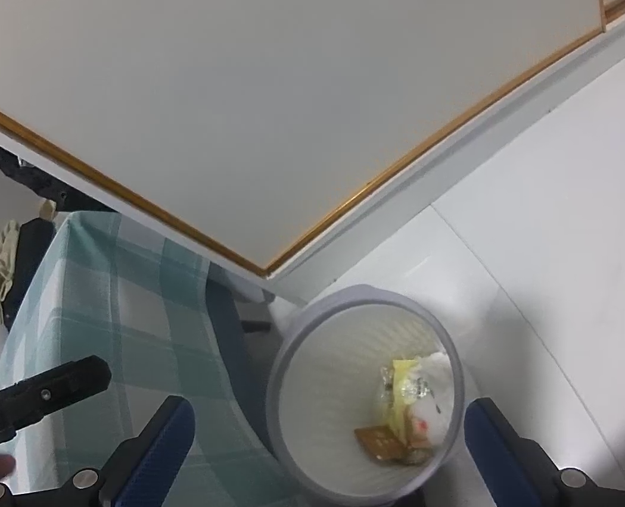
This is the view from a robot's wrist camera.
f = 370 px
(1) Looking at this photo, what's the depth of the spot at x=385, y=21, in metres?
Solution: 0.321 metres
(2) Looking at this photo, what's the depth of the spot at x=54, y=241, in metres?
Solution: 0.371 metres
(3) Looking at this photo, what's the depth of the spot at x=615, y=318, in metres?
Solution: 0.300 metres
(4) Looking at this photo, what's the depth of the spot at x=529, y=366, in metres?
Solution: 0.342 metres
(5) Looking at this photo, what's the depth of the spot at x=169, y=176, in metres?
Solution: 0.359 metres
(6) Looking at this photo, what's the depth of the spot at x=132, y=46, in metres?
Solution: 0.254 metres
